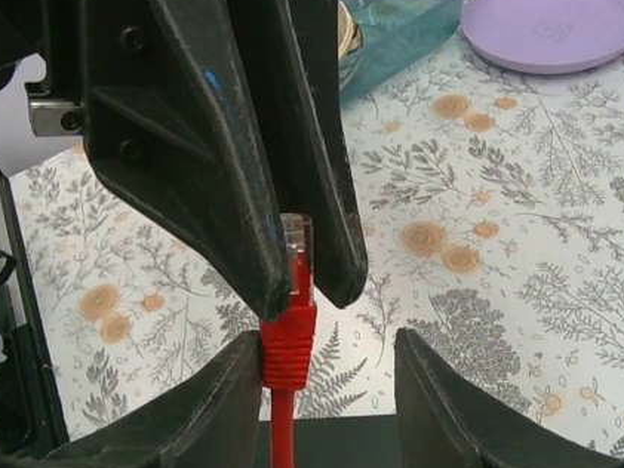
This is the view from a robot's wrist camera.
point [609, 406] depth value - 381 mm.
point [211, 214] / point [473, 157] distance - 465 mm.
est. distance point [540, 91] to point [609, 406] - 351 mm.
depth of point [89, 42] - 147 mm.
point [473, 157] distance to camera - 563 mm.
point [211, 214] or point [540, 91] in front - Point [211, 214].
point [89, 42] → point [586, 322] length - 398 mm.
point [6, 191] camera range - 694 mm.
